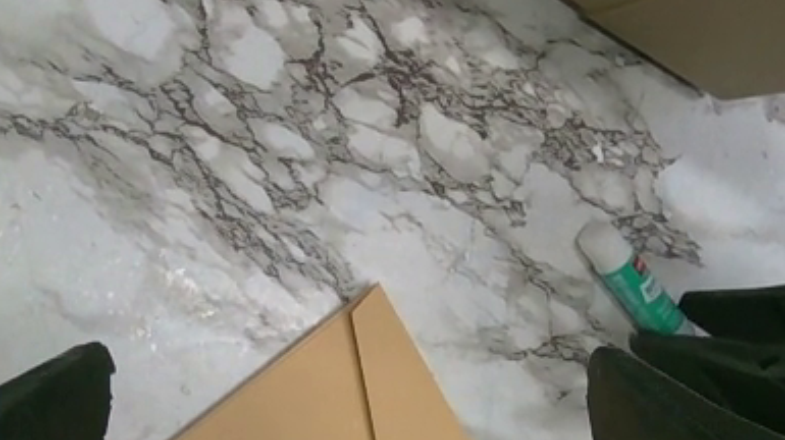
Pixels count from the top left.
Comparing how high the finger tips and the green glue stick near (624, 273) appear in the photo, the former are lower.
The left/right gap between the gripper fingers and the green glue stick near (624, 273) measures 115 millimeters to the right.
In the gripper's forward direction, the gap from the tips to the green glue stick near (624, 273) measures 146 millimeters.
